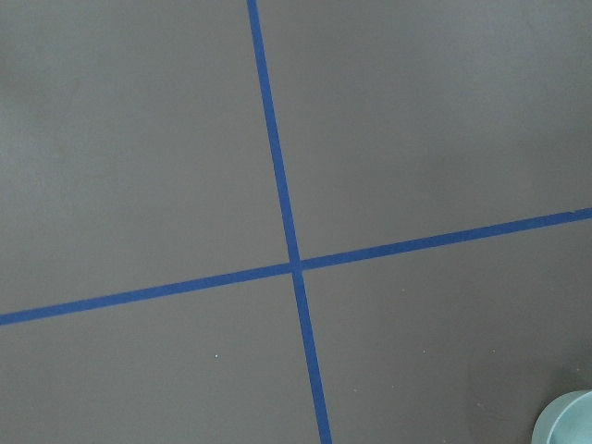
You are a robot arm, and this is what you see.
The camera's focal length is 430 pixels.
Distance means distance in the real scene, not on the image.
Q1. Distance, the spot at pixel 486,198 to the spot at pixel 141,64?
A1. 374 millimetres

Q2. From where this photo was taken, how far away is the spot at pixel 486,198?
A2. It's roughly 414 millimetres from the lens.

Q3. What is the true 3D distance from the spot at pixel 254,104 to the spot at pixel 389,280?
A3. Around 220 millimetres.

